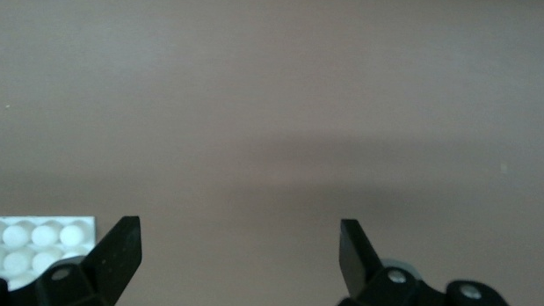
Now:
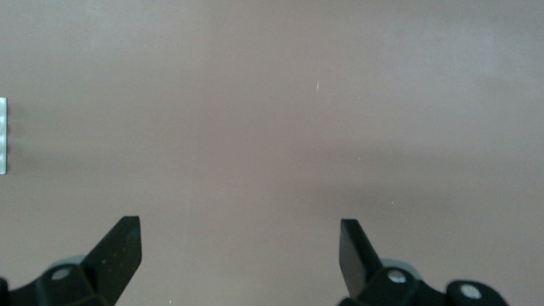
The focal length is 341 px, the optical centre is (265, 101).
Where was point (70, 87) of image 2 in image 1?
[181, 194]
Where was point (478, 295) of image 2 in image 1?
on the gripper
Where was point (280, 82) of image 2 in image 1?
[457, 165]
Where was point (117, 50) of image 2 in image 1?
[241, 140]
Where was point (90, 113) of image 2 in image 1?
[209, 227]
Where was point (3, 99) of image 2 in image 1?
[93, 218]
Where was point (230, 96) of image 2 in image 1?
[393, 189]
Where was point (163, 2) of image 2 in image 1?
[299, 72]
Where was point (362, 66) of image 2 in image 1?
out of view
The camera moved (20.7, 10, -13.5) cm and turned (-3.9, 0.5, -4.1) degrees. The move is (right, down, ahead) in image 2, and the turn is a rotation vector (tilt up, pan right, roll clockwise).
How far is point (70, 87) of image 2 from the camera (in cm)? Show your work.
Match in image 1: (181, 194)
Lens distortion: small
With the camera's turn undone = (181, 194) rotated by (3.9, -0.5, 4.1) degrees = (174, 163)
Shift in x = 174 - 70 = 104 px
Pixels from centre = 174 - 265 = -91 px
Depth = (focal length * move right - pixels from centre * move ahead) / shift = (341 * 20.7 - (-91) * (-13.5)) / 104 = (7058.7 - 1228.5) / 104 = 5830.2 / 104 = 56.1 cm
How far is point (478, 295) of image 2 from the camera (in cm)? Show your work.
Match in image 1: it moves with the camera, so can't triangulate
Depth: about 9.2 cm
